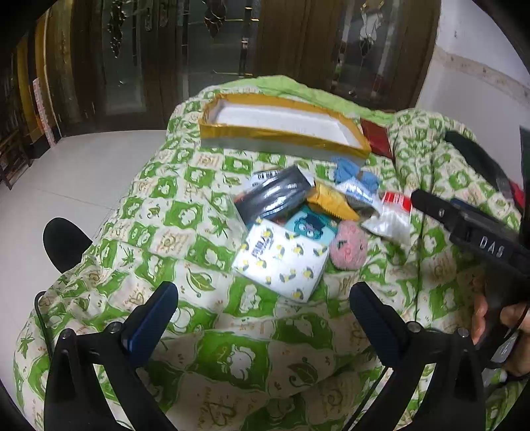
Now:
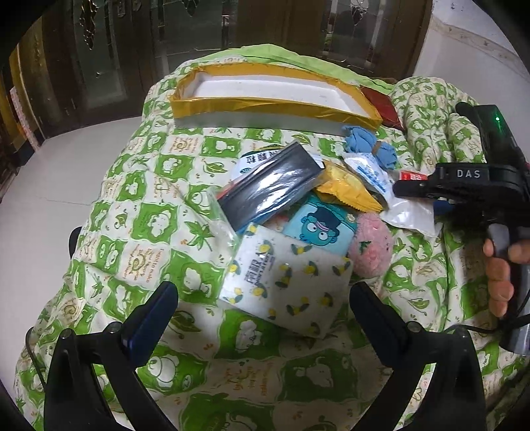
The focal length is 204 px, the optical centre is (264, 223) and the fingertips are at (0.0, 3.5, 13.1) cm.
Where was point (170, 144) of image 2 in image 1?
[197, 159]
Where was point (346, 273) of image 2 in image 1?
[323, 255]
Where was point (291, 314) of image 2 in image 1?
[282, 281]
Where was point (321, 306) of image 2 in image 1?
[305, 277]
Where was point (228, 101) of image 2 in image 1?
[245, 129]
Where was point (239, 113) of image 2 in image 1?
[254, 139]
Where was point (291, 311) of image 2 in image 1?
[282, 279]
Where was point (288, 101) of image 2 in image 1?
[293, 133]
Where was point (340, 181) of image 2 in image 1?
[325, 195]
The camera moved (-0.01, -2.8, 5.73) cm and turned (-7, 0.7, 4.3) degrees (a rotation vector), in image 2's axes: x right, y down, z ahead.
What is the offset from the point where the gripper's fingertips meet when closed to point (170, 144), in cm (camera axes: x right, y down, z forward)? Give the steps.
Match in image 1: (197, 159)
Lens distortion: too large to triangulate
Estimated depth ≈ 21.6 cm
Right of the camera ≈ -11.4 cm
Down from the camera ≈ -9.6 cm
From the fingertips = (right, down, depth) - fingertips = (-11.4, -9.6, 21.6) - (0.0, 3.5, 13.1) = (-11.4, -13.1, 8.5) cm
Between the fingers? no
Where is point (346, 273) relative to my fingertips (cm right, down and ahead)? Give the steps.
Match in image 1: (323, 255)
Lens distortion: small
Without the rotation = (323, 255) rotated by (7, -0.7, -4.3) degrees = (321, 225)
Shift in y = 225 - 273 = -48 px
Pixels from centre = 225 - 223 = 2 px
Depth = (focal length * move down - pixels from centre * move ahead) / shift = (204 * (-2.8) - 2 * 5.73) / (-48) = (-571.2 - 11.46) / (-48) = -582.66 / (-48) = 12.1 cm
Right of the camera ≈ 5.3 cm
Down from the camera ≈ 3.3 cm
From the fingertips = (right, down, depth) - fingertips = (5.3, 3.3, 12.1) - (0.0, 3.5, 13.1) = (5.3, -0.2, -1.0) cm
Between the fingers? no
